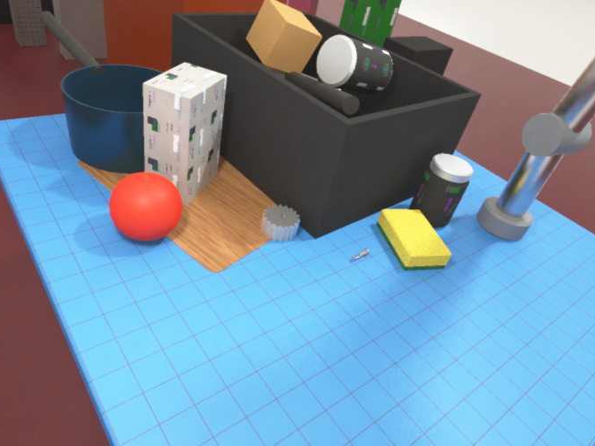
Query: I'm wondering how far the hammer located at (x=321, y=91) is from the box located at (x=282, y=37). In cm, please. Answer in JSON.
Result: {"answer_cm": 14.6}
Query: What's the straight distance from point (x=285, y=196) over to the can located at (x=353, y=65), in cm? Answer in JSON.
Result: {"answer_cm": 21.3}
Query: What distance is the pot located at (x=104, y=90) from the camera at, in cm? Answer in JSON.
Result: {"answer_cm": 68.6}
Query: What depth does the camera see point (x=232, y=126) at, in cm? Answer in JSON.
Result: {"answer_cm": 65.7}
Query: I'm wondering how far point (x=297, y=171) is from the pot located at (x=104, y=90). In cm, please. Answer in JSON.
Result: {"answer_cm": 35.5}
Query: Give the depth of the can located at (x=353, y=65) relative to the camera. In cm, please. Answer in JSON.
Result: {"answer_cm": 62.9}
